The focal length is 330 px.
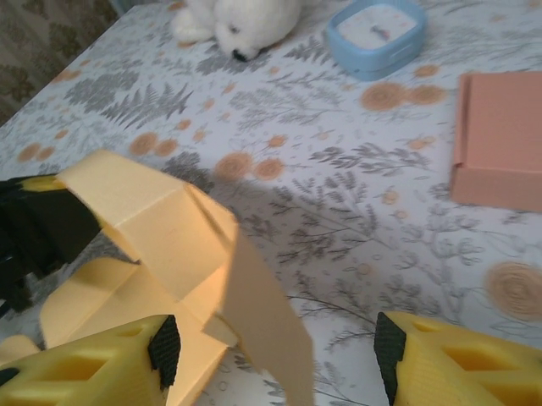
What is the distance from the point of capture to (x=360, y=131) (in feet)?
1.067

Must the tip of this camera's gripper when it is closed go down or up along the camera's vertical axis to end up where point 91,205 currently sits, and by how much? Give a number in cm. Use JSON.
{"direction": "up", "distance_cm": 3.4}

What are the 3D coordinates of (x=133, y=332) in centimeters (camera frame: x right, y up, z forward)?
(-3.3, -3.1, 7.8)

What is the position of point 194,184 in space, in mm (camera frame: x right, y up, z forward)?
(-84, 19, 350)

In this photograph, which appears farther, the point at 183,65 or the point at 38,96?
the point at 38,96

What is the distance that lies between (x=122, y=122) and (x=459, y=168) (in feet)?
1.402

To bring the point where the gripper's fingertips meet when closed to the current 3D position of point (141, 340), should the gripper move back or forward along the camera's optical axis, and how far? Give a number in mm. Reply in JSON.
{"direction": "back", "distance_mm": 20}

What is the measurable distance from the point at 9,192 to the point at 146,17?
1.971 ft

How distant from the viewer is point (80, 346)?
2.77 inches

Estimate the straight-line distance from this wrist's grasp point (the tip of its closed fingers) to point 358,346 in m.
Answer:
0.147

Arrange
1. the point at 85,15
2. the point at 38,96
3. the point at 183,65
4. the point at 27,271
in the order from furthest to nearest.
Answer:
1. the point at 85,15
2. the point at 38,96
3. the point at 183,65
4. the point at 27,271

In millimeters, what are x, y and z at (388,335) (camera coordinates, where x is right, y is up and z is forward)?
(29, -34, 84)

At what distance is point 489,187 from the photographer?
22.8cm

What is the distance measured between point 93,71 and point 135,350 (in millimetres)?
668

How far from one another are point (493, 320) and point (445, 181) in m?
0.111

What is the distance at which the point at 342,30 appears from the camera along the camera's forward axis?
0.370 metres

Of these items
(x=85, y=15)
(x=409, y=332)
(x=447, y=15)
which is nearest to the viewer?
(x=409, y=332)

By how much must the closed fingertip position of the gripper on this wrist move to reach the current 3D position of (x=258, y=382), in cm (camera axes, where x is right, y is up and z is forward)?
(-1.1, -8.5, 12.7)

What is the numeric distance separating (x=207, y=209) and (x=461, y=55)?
337mm

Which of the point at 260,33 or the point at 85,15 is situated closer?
the point at 260,33

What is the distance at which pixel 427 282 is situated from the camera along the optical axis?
22.7 centimetres

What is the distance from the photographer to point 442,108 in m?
0.312

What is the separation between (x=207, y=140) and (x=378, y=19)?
235 millimetres

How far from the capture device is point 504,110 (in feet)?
0.786

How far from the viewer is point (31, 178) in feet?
0.813

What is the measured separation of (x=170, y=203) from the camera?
15.6cm

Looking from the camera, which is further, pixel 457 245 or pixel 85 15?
pixel 85 15
